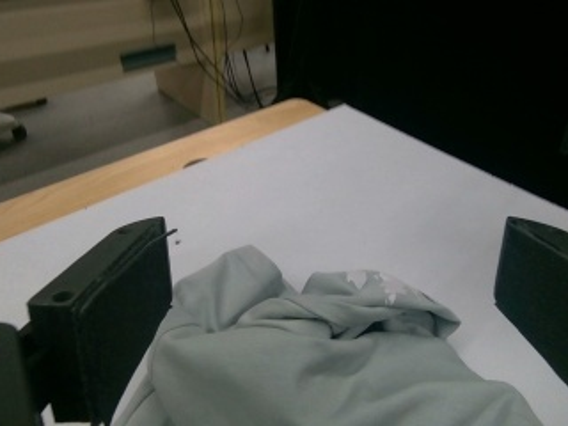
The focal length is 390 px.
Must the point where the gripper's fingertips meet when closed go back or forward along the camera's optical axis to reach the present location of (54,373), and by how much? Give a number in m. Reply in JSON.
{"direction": "back", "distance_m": 0.051}

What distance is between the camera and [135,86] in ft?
6.665

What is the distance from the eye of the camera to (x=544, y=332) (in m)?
0.081

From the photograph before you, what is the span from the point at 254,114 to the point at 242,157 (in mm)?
152

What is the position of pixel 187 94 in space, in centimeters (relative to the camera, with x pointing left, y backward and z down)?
(44.7, -178.9, -54.6)

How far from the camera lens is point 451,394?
21.5 cm

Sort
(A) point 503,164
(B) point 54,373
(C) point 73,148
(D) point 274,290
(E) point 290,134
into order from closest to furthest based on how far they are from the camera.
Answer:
(B) point 54,373 < (D) point 274,290 < (E) point 290,134 < (A) point 503,164 < (C) point 73,148

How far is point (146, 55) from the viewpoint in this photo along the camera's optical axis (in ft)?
4.511

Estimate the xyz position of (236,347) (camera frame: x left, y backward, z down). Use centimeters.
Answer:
(2.7, -22.1, 7.7)

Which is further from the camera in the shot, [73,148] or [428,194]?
[73,148]

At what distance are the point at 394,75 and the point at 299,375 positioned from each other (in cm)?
95.3

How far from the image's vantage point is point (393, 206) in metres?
0.413

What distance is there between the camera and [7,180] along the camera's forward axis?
138.9 cm

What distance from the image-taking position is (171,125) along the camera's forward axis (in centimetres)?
172.2

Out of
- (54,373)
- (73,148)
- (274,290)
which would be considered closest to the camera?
(54,373)

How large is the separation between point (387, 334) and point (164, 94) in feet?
6.399

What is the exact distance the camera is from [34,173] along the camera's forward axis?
1429 mm

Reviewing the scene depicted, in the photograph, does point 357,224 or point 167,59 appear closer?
point 357,224

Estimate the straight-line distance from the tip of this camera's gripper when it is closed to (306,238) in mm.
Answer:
263

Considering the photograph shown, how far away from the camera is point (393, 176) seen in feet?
1.501

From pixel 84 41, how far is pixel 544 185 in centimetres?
135.0

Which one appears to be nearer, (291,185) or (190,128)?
(291,185)

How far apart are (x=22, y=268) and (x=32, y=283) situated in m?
0.023

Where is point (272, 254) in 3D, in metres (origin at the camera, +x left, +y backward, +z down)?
(0.011, -0.359, 0.039)

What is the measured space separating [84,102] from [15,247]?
5.785ft

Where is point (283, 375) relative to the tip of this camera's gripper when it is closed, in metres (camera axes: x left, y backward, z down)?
(0.012, -0.098, 0.082)

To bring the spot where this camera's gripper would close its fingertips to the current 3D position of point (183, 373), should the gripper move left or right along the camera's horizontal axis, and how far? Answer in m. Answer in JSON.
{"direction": "left", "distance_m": 0.069}
